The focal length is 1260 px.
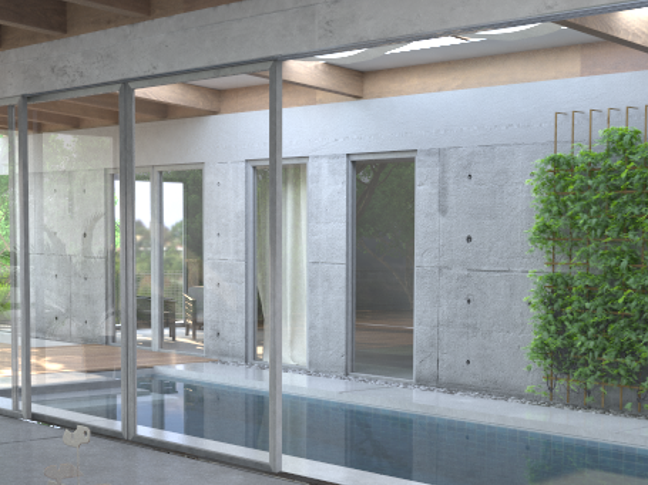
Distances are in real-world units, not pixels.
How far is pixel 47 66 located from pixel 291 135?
15.8 feet

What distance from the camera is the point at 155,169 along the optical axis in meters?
9.48

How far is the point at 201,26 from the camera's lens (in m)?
8.76

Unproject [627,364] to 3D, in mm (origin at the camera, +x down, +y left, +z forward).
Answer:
(1069, -2655, 10871)

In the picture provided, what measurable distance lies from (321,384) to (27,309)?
3.61m

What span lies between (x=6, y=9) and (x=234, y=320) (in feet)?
10.0

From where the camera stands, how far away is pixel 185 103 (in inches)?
361

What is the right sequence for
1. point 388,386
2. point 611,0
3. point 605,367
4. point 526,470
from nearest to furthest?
point 611,0
point 526,470
point 605,367
point 388,386

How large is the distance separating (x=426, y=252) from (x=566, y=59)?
252cm

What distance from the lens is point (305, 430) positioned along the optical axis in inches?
420

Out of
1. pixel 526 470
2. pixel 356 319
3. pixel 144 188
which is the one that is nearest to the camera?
pixel 526 470

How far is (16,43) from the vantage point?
35.2ft

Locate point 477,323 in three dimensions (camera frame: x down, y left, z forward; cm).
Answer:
(81, -154, 1258)

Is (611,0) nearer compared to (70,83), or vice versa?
(611,0)

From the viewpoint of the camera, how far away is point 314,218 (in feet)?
47.6

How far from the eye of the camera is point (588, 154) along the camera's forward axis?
37.1ft

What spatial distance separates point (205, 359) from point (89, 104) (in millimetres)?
2456

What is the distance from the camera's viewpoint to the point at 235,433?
8.74 m

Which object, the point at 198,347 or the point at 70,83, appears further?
the point at 70,83

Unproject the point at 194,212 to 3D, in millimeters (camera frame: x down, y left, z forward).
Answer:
(-207, 916, 9100)

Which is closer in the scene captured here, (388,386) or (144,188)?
(144,188)

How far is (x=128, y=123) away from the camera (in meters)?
9.73

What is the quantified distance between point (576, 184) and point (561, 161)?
0.29 metres
